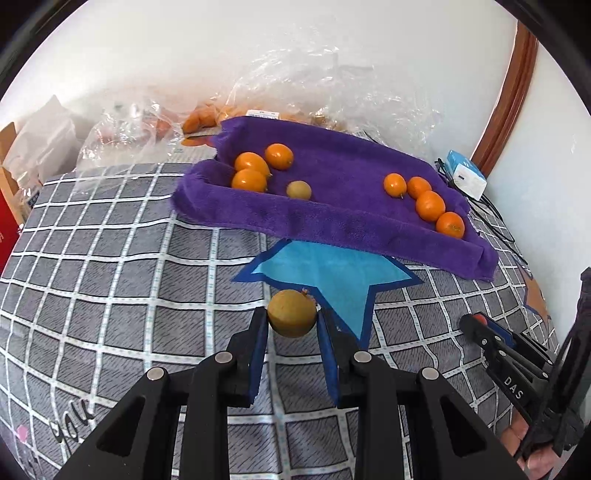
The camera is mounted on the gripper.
(1) I need the width of the yellow-brown round fruit. Give it in mm. Format: JSON
Solution: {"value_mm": 25}
(2) Which is more close to camera, the purple towel or the yellow-brown round fruit? Format: JSON
Solution: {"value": "yellow-brown round fruit"}
